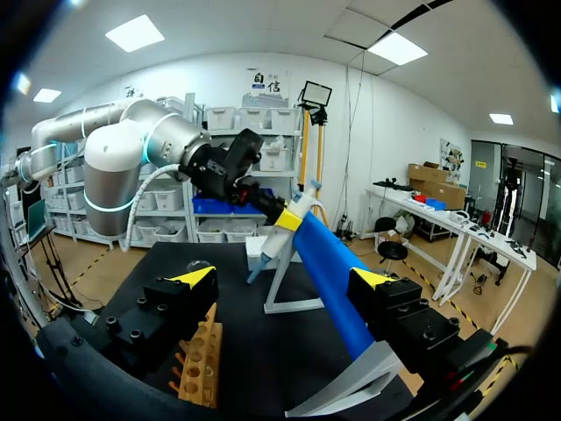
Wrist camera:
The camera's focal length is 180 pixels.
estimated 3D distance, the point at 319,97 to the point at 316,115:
33 centimeters
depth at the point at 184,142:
23 centimeters
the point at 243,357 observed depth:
27 centimeters
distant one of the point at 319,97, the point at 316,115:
The point at 316,115
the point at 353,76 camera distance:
218 centimeters
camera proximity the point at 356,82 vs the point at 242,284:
The point at 242,284
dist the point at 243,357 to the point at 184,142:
40 centimeters
